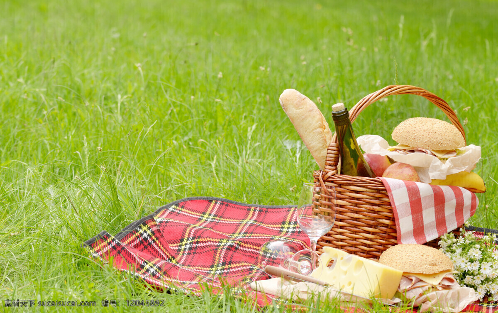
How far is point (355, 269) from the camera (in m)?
2.825
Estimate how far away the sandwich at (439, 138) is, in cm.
297.3
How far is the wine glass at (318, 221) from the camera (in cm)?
292.8
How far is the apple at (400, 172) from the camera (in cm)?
295.2
